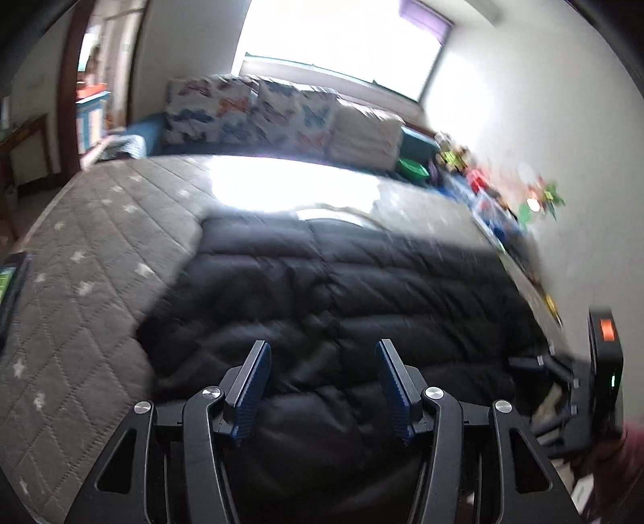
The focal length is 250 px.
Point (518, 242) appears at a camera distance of 1.49 meters.
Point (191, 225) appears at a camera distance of 0.38 meters.
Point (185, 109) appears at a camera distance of 1.23 meters.
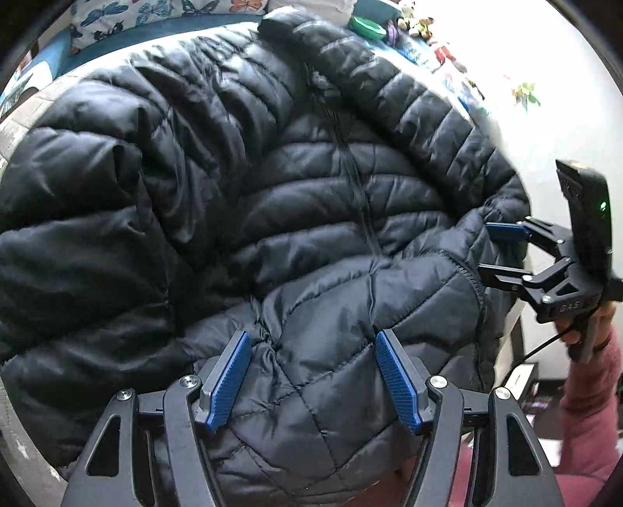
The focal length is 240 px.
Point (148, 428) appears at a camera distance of 0.05 meters.
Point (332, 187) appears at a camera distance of 0.20 meters.
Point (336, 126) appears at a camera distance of 0.23 meters.
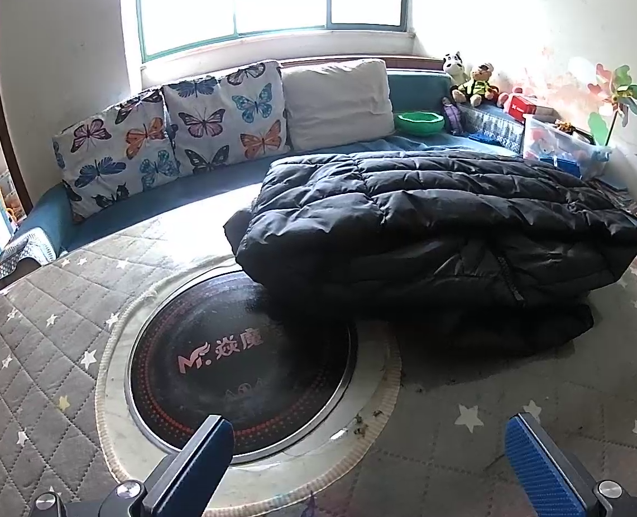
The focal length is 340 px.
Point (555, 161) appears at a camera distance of 1.21 meters.
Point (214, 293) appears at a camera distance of 0.39 meters.
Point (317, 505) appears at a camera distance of 0.19 meters.
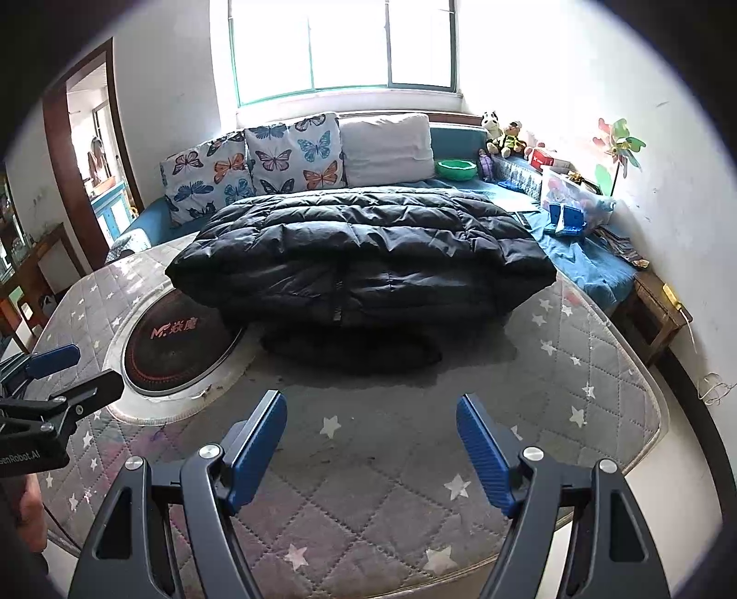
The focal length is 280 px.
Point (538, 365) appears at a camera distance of 0.28 meters.
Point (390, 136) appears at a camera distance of 1.60 meters.
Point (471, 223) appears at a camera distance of 0.32 meters.
